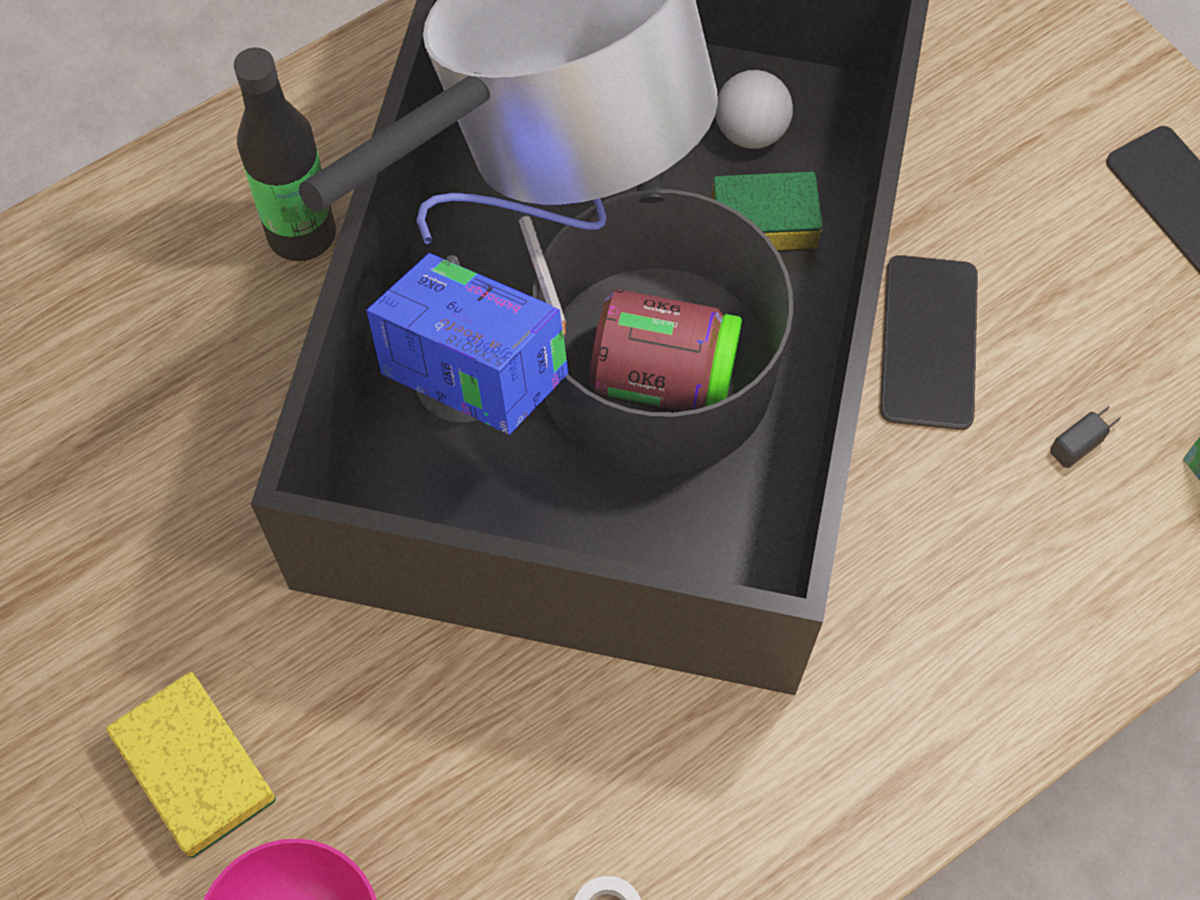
the phone located at column 929, row 343 camera depth: 1.4 m
sensor-to-spot at pixel column 426, row 517 distance: 1.4 m
range to the spot at pixel column 774, row 64: 1.6 m
the pot located at column 554, row 111 or the ball located at column 754, row 109 in front: the pot
the ball located at column 754, row 109 → the pot located at column 554, row 111 length: 0.3 m
camera-to-spot at pixel column 536, row 9 distance: 1.4 m
